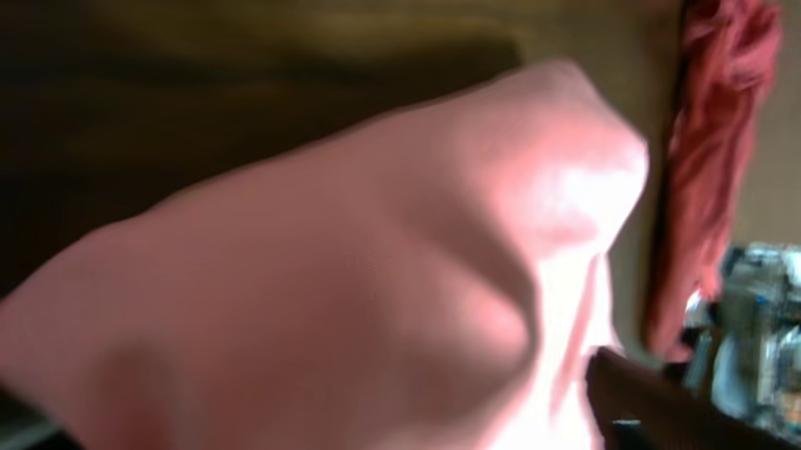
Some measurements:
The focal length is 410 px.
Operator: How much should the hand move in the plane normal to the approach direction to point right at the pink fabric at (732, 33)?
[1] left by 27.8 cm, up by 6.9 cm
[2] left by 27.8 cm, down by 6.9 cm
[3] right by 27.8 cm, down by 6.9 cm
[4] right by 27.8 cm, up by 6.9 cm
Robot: 4
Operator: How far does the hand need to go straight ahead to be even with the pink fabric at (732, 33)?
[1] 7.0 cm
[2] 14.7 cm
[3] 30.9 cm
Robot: 3
